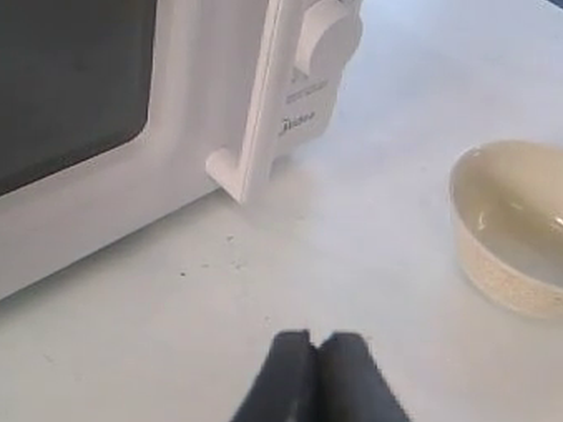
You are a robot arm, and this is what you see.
- Can you tell how far point (150, 402) is from the camera? Tell me briefly.
- 15.6 inches or so.
- Depth to point (396, 50), please. Tell me briefly.
- Roughly 27.3 inches from the viewpoint.
- Please determine how far apart point (482, 326) and point (455, 323) are. Tell me briefly.
- Best guess: 0.6 inches.
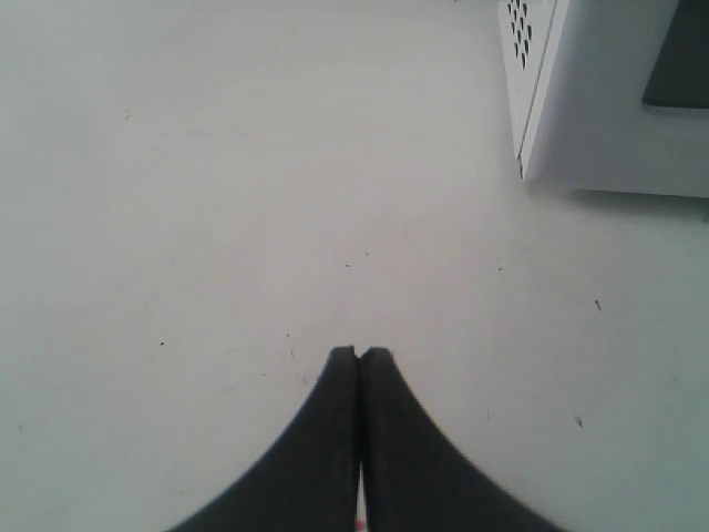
- Can you tell how far point (636, 472) is from the camera? Tell me briefly.
- 9.1 inches or so.
- Depth to point (353, 243), please. Tell me briefly.
- Roughly 13.4 inches from the viewpoint.
- Please determine how far apart point (189, 409) and point (551, 367) are. Tell me briefly.
- Best guess: 6.9 inches.
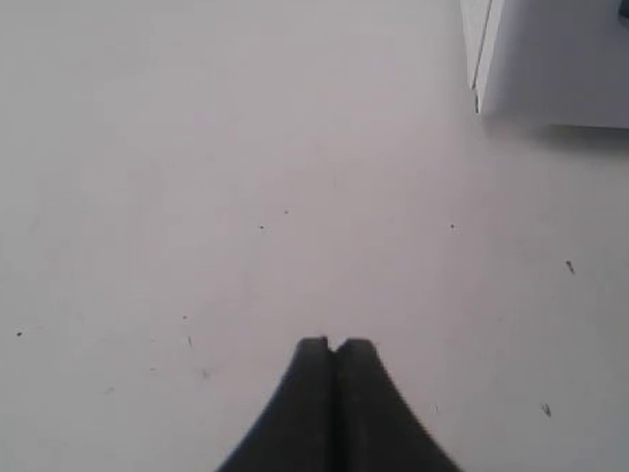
- Can you tell how far point (382, 31) is from the camera? Tell me briefly.
- 17.5 inches or so.
- Depth to point (197, 77), please. Tell me briefly.
- Roughly 16.2 inches from the viewpoint.
- Please determine how far apart point (175, 448) and point (39, 94) are. Tell me briefly.
- Best guess: 9.6 inches.
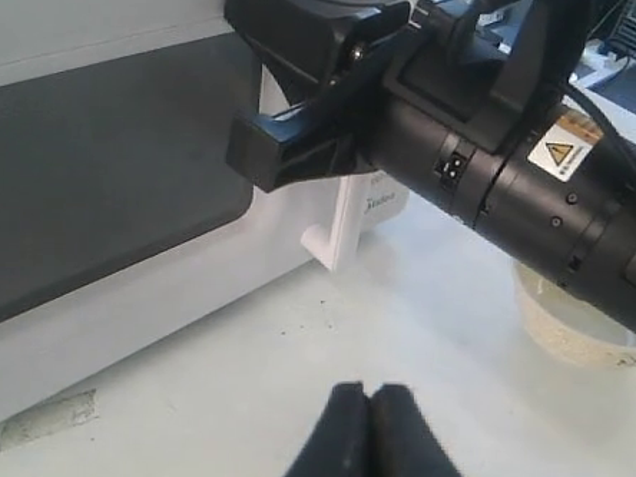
- Can you tell how far point (626, 76) is from the camera? Tell me briefly.
- 103.5 inches or so.
- Depth to point (573, 393), please. Tell me briefly.
- Roughly 17.5 inches from the viewpoint.
- Please determine how far apart point (9, 401) and point (121, 367) are. Tell me briefly.
- Best guess: 2.9 inches.
